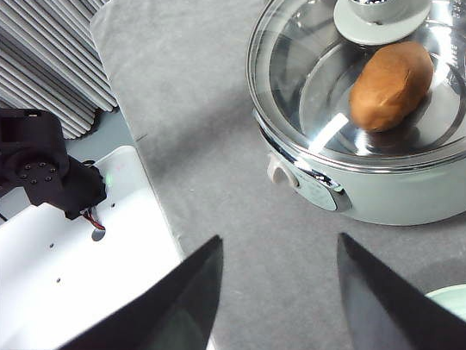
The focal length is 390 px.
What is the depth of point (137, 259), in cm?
44.8
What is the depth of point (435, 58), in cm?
40.0
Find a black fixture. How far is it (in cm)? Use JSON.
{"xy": [47, 171], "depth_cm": 41.5}
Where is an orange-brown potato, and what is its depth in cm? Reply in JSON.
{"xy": [392, 84], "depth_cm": 33.4}
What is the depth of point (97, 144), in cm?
166.2
